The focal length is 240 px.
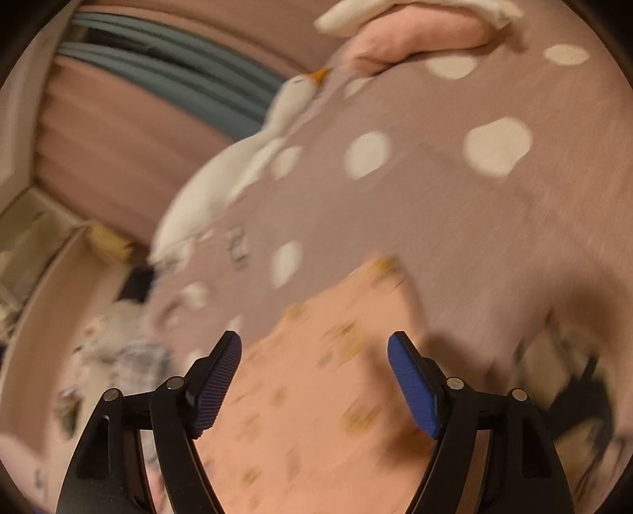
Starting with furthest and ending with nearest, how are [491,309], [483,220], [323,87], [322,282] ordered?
[323,87] → [322,282] → [483,220] → [491,309]

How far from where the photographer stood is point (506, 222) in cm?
11.9

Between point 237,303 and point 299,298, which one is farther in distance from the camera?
point 237,303

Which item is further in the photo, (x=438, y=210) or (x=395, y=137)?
(x=395, y=137)

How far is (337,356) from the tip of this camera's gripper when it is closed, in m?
0.068

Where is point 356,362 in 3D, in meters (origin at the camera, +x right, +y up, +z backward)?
(0.030, -0.067, -0.169)

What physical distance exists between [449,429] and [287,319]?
23.8 cm

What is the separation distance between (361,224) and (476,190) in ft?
0.422

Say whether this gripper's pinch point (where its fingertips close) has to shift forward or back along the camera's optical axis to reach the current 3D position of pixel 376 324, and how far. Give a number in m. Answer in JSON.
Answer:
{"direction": "forward", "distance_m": 0.044}

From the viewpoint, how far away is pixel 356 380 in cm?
16.0

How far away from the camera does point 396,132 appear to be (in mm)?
262

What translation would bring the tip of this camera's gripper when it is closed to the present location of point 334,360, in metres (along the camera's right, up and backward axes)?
(0.013, -0.035, -0.059)

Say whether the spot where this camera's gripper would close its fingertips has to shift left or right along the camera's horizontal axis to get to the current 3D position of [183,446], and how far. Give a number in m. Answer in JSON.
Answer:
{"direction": "left", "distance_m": 0.036}

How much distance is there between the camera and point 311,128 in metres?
0.410

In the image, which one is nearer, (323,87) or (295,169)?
(295,169)

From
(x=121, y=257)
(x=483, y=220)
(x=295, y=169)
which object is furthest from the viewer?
(x=121, y=257)

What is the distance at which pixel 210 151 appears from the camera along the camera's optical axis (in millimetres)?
1121

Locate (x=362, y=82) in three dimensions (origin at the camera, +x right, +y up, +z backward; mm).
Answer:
(76, 310, -307)

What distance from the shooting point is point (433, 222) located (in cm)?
17.3

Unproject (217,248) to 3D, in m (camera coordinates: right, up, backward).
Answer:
(-0.250, 0.059, -0.582)

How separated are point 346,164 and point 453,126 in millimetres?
170

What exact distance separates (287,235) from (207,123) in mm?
1047

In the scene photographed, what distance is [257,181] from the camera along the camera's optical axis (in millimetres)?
498

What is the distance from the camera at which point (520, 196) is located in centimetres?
11.3

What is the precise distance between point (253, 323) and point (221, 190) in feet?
1.573

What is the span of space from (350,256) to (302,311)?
0.259 feet

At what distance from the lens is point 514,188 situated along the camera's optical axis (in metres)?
0.118
